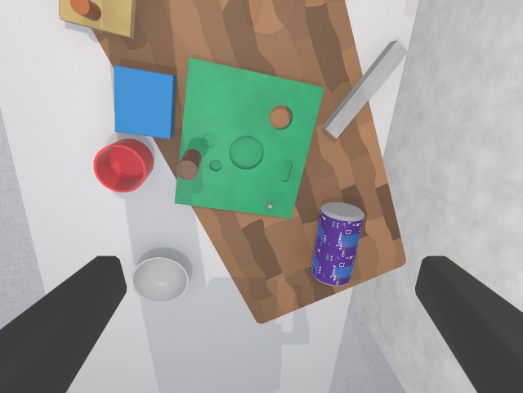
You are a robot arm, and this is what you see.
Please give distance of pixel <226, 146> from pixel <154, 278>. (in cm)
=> 26
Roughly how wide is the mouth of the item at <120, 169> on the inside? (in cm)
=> 6
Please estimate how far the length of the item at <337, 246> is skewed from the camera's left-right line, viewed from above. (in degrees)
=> 86
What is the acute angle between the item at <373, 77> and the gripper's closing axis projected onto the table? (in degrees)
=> 51
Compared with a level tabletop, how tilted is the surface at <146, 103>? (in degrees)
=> 0
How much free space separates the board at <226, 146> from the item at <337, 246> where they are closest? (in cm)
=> 4
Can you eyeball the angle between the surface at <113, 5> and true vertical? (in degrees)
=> 90
